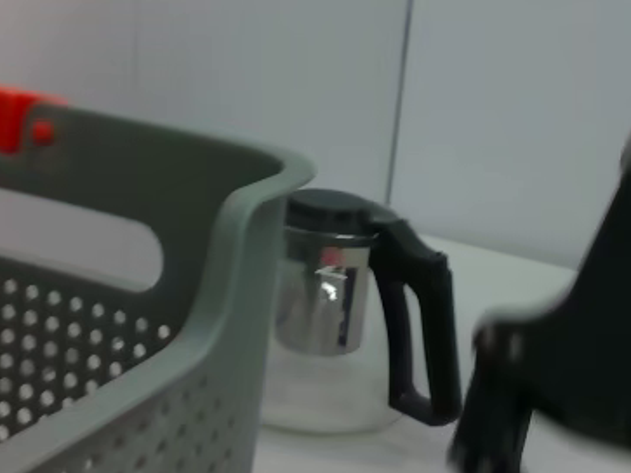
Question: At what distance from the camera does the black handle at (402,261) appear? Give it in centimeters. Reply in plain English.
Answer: 54.9 cm or so.

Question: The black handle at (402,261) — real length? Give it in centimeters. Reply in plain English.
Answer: It's 10.8 cm long.

